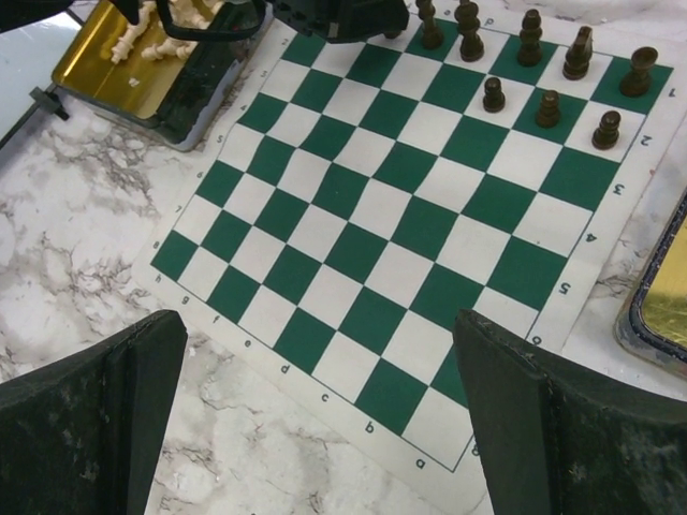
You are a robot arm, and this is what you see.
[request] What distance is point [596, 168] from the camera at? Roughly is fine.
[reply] Somewhere near 30 centimeters.
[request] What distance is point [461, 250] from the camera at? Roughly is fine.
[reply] Somewhere near 32 centimeters.
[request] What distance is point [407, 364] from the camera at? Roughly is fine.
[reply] Somewhere near 31 centimeters.
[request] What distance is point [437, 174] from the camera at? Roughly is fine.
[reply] Somewhere near 34 centimeters.
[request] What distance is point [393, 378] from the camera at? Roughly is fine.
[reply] Somewhere near 31 centimeters.
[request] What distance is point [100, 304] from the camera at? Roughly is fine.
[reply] Somewhere near 42 centimeters.
